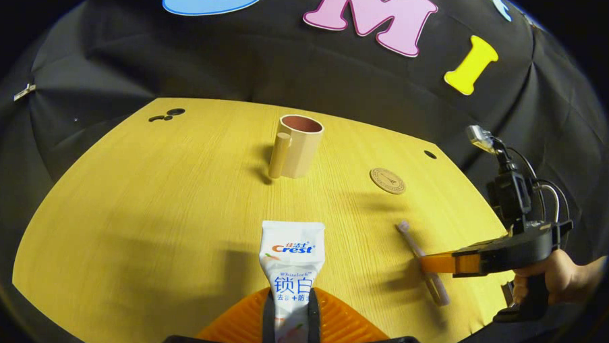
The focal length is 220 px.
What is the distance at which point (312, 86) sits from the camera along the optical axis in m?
0.600

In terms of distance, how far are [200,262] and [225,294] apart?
0.054m

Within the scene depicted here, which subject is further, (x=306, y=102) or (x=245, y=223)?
(x=306, y=102)

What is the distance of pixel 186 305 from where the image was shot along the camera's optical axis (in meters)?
0.165

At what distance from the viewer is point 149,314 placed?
0.137m

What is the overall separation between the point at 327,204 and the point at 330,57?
45.7 cm

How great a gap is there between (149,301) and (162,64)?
0.665m

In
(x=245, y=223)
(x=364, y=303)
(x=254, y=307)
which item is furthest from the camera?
(x=245, y=223)

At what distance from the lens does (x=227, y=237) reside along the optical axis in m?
0.257

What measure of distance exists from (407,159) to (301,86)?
0.394 meters

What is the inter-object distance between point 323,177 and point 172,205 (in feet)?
0.899

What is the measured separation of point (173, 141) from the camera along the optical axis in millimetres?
399

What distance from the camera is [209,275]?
20.6 centimetres

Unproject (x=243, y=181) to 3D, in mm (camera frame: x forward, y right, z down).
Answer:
(352, -103, 17)

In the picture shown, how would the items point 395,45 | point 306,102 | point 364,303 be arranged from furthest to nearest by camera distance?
point 306,102
point 395,45
point 364,303

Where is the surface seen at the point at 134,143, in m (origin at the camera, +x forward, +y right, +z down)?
(0.363, -0.367, -0.085)

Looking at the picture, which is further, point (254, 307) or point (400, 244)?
point (400, 244)

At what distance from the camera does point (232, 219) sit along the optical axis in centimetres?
28.3

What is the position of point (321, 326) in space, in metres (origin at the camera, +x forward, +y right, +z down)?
(0.081, 0.010, 0.086)

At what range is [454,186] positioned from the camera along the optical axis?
0.560m

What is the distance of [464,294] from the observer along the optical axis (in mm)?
247

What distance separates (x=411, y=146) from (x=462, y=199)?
0.890 feet
